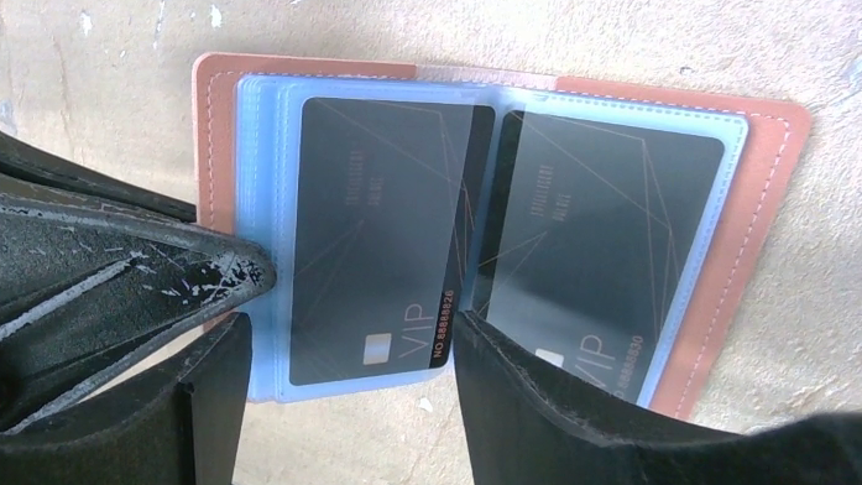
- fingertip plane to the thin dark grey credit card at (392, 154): 0.030 m
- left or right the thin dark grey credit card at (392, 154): right
